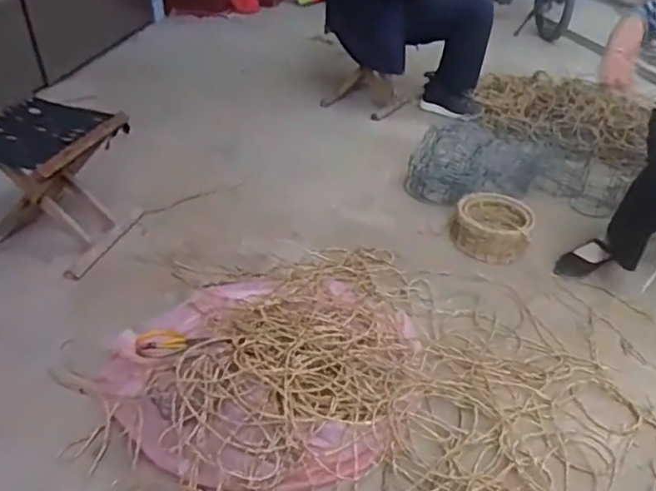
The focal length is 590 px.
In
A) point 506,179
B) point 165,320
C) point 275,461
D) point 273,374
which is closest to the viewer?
point 275,461

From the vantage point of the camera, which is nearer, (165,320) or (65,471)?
(65,471)

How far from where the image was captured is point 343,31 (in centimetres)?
243.8

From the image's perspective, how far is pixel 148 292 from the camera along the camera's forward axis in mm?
1464

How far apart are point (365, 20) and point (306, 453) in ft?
5.906

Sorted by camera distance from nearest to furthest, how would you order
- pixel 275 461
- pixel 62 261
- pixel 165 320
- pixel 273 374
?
pixel 275 461 < pixel 273 374 < pixel 165 320 < pixel 62 261

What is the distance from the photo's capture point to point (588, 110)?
2.286 meters

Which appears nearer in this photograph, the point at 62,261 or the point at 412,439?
the point at 412,439

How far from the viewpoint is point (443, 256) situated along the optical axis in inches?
65.13

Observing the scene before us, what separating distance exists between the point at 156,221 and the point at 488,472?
113.8cm

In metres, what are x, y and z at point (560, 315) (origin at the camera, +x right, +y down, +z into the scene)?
(0.595, 0.179, 1.471)

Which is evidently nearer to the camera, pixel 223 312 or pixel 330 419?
pixel 330 419

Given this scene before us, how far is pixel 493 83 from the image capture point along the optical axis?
2.718 meters

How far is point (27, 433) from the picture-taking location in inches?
43.51

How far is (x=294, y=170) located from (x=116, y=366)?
1007 millimetres

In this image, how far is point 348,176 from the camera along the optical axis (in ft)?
6.878

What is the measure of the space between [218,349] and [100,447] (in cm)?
27.1

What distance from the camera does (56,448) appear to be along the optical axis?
3.572 ft

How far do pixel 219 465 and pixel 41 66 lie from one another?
2156 mm

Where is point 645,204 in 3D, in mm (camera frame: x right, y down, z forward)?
(786, -103, 1425)

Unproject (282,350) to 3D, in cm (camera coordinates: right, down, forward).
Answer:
(-9.1, 21.5, 120.9)

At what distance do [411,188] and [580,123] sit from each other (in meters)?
0.806

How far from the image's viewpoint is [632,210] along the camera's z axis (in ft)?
4.803
